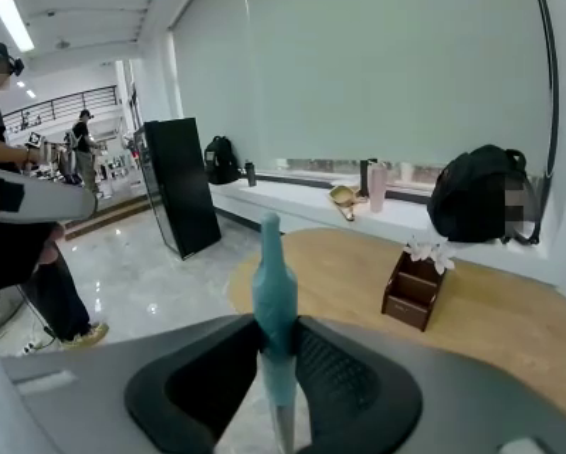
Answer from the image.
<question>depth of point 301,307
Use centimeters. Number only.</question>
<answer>50.3</answer>
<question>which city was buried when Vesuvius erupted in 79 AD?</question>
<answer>Pompeii was buried, along with nearby Herculaneum.</answer>
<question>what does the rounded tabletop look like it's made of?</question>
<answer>light wood or wood-look laminate</answer>
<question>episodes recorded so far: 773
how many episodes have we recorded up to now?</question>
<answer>We've recorded 773 episodes so far.</answer>
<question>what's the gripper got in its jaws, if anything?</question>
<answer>It's holding a slim teal tapered piece that looks like a tool handle.</answer>
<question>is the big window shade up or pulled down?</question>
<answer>pulled most of the way down</answer>
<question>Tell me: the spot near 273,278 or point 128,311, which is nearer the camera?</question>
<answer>spot near 273,278</answer>
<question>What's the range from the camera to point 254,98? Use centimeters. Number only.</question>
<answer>152.9</answer>
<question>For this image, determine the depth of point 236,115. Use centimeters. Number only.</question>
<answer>178.2</answer>
